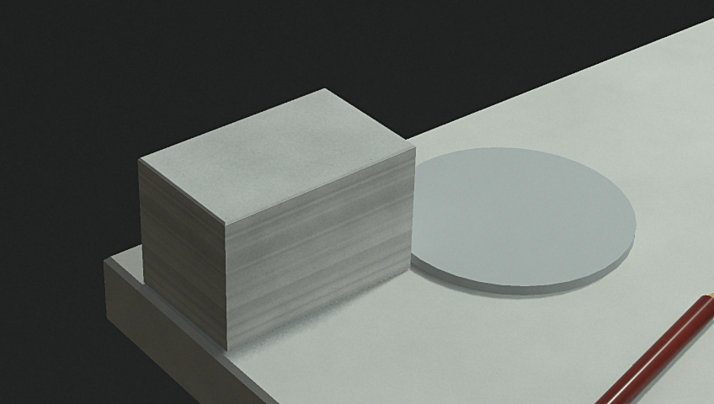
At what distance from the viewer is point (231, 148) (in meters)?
0.624

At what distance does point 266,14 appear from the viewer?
8.649 feet

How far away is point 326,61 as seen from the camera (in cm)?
252.5

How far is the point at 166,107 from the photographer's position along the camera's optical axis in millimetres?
2410

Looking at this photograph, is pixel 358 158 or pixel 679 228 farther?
pixel 679 228

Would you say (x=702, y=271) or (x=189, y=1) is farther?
(x=189, y=1)

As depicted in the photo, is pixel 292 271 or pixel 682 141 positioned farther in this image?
pixel 682 141

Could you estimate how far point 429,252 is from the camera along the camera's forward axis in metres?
0.660

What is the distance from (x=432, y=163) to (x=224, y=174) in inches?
4.90

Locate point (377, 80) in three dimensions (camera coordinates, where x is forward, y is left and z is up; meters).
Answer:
(2.483, -0.028, 0.165)

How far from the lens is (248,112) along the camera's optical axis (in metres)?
2.404

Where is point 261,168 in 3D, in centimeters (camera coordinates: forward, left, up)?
(61.4, 3.2, 1.1)

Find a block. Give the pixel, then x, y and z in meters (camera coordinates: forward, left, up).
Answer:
(276,216), at (0.600, 0.026, -0.005)

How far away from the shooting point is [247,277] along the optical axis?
604 millimetres

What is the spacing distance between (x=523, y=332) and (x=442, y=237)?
5.7 cm

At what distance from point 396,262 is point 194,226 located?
3.30 inches

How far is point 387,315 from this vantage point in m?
0.635

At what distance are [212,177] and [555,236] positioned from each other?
5.39 inches
